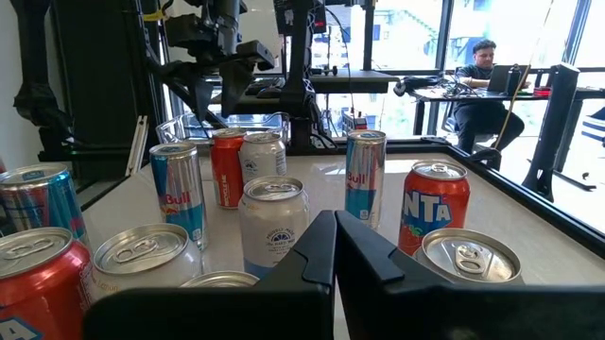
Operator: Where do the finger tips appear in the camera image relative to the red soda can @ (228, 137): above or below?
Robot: Below
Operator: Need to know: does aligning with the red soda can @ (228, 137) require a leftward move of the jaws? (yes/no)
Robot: Yes
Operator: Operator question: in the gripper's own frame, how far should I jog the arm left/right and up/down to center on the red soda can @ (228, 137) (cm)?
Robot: Left 12.8 cm; down 5.7 cm
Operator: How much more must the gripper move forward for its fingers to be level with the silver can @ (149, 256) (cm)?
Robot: 6.1 cm
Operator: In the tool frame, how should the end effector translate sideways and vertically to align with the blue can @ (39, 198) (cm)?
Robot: Left 25.9 cm; down 6.7 cm
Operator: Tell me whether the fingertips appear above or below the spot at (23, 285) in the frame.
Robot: Above
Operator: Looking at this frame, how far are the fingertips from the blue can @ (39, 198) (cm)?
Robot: 30.9 cm
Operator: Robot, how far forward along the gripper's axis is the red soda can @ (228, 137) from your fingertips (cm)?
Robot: 34.3 cm
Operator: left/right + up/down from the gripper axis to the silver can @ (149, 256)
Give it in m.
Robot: Left 0.108 m; down 0.059 m
